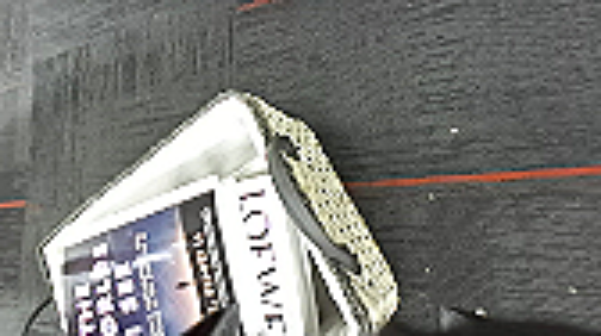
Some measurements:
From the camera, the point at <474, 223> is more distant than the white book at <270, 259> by 5.3 cm.
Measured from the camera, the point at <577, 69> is 34.8 cm away.
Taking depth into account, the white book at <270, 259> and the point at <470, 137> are 28.5 cm apart.
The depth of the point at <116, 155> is 64.7 cm.
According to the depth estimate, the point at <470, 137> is 38.6 cm from the camera.
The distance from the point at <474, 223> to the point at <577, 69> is 20.6 cm.
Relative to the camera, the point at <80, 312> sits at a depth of 36.8 cm.
